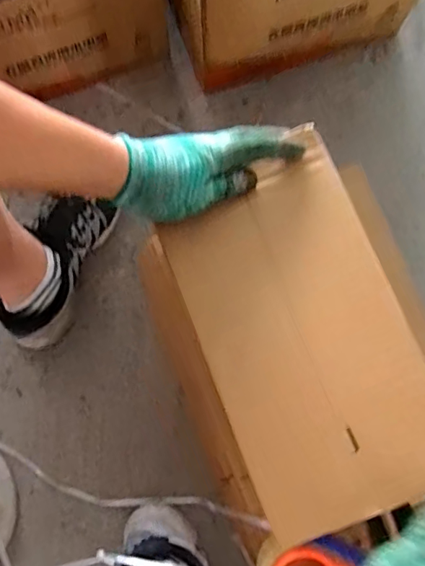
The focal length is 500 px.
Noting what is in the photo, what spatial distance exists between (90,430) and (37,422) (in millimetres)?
76

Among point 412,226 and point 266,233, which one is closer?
point 266,233

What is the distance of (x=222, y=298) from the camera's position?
0.452 m

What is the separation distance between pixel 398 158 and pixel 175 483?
595 millimetres

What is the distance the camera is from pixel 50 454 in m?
0.714

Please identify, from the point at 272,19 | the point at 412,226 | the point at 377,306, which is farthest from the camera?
the point at 412,226

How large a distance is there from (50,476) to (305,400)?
435 millimetres

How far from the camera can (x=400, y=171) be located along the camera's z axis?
79.3 centimetres

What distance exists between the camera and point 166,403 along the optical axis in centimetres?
73.4

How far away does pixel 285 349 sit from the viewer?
0.456m

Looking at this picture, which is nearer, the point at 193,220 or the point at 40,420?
the point at 193,220

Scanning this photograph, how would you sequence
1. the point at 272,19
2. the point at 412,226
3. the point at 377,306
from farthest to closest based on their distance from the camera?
the point at 412,226
the point at 272,19
the point at 377,306

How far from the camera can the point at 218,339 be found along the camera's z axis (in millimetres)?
456

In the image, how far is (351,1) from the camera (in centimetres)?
69.3

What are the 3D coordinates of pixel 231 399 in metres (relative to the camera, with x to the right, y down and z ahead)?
(0.017, 0.105, 0.456)

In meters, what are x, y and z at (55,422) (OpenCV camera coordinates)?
(-0.226, 0.200, 0.722)

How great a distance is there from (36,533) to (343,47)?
854mm

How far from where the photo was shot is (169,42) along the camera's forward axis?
0.778 m

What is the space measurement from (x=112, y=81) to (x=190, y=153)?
0.482m

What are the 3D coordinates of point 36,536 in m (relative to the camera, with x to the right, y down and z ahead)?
(-0.242, 0.348, 0.691)

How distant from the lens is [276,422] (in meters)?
0.450

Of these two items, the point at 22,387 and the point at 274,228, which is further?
the point at 22,387

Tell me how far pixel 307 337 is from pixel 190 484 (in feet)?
1.181
